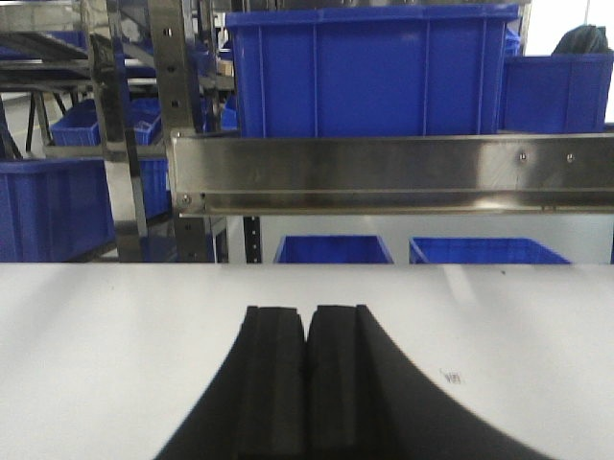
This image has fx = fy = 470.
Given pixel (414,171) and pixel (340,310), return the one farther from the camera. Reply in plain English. Pixel (414,171), it's more distant.
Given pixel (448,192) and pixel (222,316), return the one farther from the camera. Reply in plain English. Pixel (448,192), it's more distant.
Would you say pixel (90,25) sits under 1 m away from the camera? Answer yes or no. Yes
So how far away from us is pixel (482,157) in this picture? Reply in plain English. I'd estimate 0.585 m.
